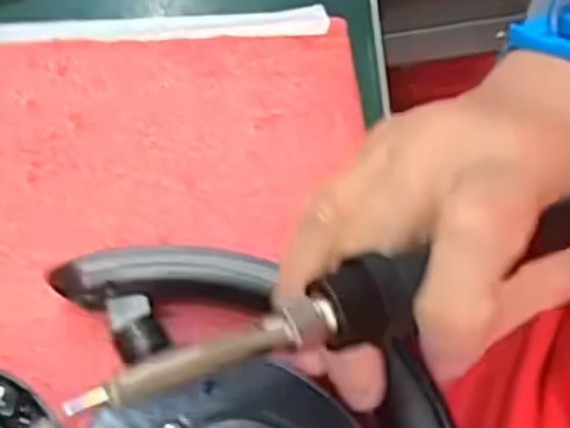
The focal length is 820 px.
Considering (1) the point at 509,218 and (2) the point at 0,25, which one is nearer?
(1) the point at 509,218

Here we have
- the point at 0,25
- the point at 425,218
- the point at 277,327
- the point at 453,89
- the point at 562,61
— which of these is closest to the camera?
the point at 277,327

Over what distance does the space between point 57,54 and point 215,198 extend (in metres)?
0.08

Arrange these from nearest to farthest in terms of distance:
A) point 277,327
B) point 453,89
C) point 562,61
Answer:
point 277,327 < point 562,61 < point 453,89

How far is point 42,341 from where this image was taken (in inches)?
10.24

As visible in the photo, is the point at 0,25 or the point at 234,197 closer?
the point at 234,197

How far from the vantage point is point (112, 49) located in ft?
1.00

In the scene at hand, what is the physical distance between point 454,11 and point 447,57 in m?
0.04

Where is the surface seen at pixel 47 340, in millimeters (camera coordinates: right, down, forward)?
(-76, 40, 260)

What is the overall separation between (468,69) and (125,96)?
468 mm

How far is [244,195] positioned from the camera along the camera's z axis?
282 millimetres

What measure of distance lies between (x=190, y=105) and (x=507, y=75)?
11.0 centimetres

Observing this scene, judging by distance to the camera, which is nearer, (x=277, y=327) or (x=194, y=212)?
(x=277, y=327)

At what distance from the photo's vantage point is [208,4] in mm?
323

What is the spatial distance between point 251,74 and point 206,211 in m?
0.06

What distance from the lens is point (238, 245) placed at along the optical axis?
0.908 ft

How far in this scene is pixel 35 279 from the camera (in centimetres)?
26.7

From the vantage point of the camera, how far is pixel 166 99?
0.30 meters

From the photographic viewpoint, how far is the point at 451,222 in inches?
7.81

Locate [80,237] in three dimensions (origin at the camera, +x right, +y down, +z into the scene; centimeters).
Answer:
(-6.9, 0.8, 27.4)

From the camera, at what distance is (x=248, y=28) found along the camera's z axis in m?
0.31

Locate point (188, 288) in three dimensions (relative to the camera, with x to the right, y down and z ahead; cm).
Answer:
(-2.9, 2.3, 24.9)

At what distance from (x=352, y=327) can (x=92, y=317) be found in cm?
9.9
